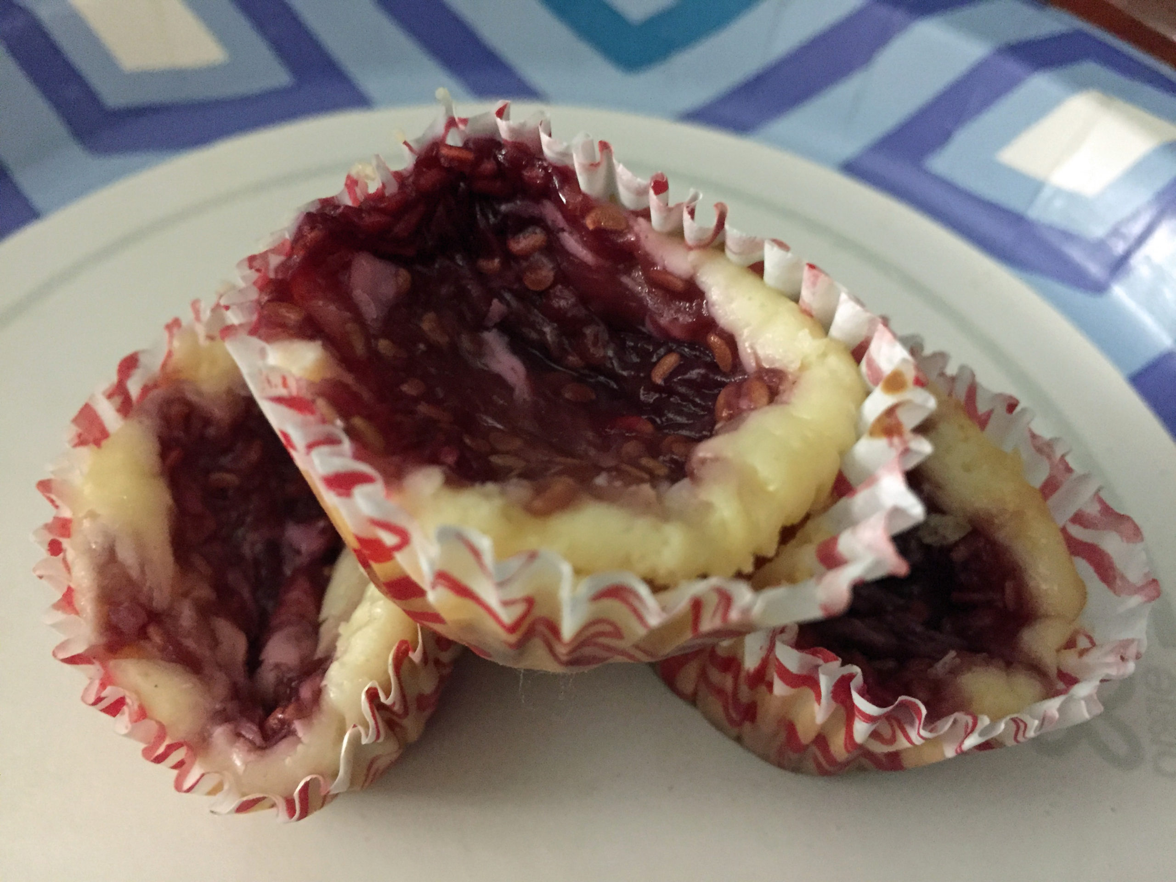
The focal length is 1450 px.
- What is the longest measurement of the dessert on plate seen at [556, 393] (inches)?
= 2.8
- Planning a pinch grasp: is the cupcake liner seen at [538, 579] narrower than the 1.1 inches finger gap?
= No.
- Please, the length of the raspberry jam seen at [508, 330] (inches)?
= 2.0
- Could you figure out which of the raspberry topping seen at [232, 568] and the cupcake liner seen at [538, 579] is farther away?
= raspberry topping
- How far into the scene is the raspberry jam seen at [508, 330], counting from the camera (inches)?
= 6.1
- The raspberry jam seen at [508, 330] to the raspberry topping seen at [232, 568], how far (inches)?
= 1.6
